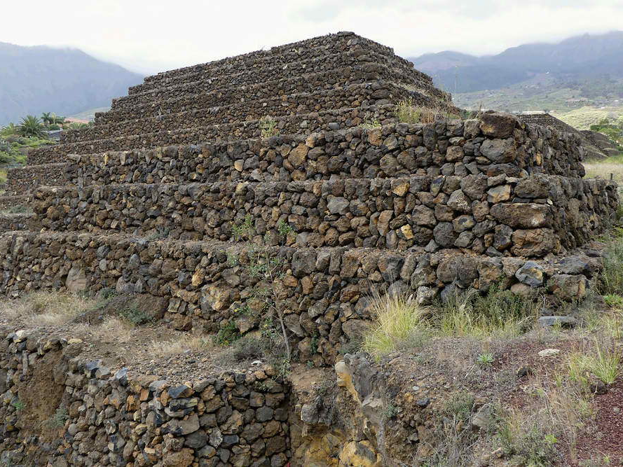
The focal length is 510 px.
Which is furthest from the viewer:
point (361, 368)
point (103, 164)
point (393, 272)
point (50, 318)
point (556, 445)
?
point (103, 164)

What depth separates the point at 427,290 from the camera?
516 centimetres

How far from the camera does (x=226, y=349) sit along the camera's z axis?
6257 millimetres

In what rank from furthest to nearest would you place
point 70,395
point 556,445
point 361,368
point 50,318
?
point 50,318
point 70,395
point 361,368
point 556,445

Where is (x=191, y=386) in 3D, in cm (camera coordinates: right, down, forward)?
(-126, 160, 531)

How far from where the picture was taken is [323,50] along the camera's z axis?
12.9 meters

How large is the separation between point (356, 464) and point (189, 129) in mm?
10577

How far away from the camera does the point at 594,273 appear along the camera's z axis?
4.95 meters

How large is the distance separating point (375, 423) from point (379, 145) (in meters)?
3.36

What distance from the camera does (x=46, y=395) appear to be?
6.79m

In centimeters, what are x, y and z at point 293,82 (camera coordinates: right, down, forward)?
(-44, -364, 1229)

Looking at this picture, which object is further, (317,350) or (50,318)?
(50,318)

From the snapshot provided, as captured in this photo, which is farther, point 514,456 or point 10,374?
point 10,374

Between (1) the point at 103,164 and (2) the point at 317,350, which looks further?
(1) the point at 103,164

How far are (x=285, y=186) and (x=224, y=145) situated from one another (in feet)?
5.60

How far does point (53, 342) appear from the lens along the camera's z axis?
6926 millimetres

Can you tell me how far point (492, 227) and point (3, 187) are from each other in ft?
97.7

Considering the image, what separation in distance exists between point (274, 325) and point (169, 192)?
3.18 m

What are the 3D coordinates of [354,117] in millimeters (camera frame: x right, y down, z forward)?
(876, -2337, 10301)

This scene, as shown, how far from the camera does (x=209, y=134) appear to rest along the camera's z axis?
12.6 metres

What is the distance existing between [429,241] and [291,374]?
7.01 feet

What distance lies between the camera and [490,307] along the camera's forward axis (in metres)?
4.75

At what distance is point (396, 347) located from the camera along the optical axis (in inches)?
179
